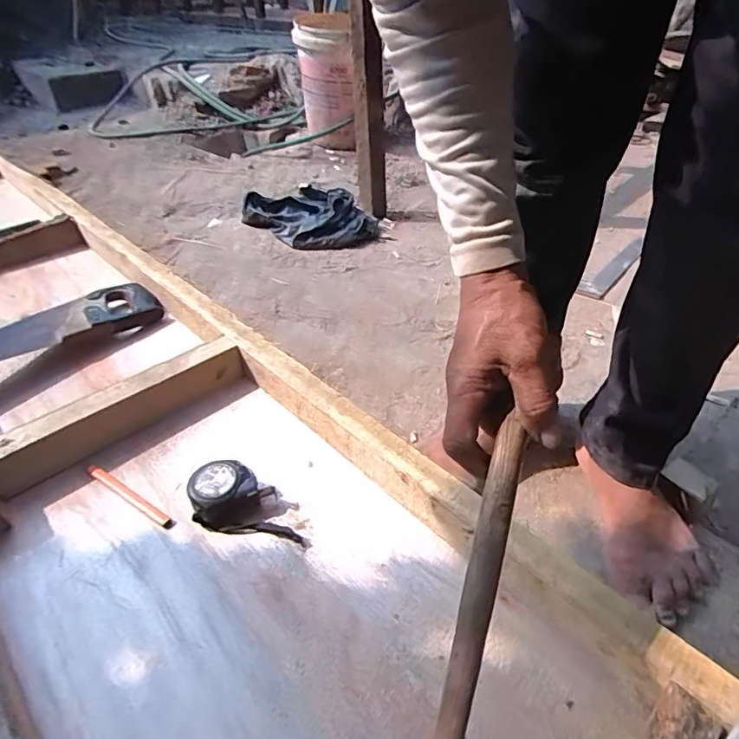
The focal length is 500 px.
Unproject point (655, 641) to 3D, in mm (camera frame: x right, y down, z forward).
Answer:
(219, 206, 381)

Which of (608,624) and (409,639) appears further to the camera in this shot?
(409,639)

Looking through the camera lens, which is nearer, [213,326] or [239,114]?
[213,326]

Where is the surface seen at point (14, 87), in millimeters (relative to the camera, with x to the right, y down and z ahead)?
(-1534, -1234, 2260)

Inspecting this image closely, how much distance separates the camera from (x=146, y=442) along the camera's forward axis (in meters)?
0.646

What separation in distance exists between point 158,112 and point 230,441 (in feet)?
6.111

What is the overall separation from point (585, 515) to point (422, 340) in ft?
1.321

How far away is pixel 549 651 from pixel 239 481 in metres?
0.334

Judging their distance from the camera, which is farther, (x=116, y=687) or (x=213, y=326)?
(x=213, y=326)

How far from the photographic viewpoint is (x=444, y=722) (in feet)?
0.940

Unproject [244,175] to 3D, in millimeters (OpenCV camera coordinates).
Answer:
(-382, -606, 1562)

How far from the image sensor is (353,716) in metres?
0.419

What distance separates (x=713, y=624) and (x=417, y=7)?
1.979 ft

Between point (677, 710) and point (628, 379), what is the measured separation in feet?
0.918

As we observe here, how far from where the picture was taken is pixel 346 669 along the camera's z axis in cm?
44.5

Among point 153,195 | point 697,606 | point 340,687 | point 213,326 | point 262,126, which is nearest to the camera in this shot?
point 340,687

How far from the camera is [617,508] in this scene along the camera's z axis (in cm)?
53.8

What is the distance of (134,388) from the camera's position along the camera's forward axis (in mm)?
642

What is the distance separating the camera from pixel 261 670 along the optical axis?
0.450 m

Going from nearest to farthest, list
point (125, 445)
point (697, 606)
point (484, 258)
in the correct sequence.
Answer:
point (484, 258) < point (697, 606) < point (125, 445)

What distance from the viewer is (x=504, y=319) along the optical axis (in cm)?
32.3

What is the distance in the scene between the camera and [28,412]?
0.717 meters

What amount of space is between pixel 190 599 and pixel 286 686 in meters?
0.128
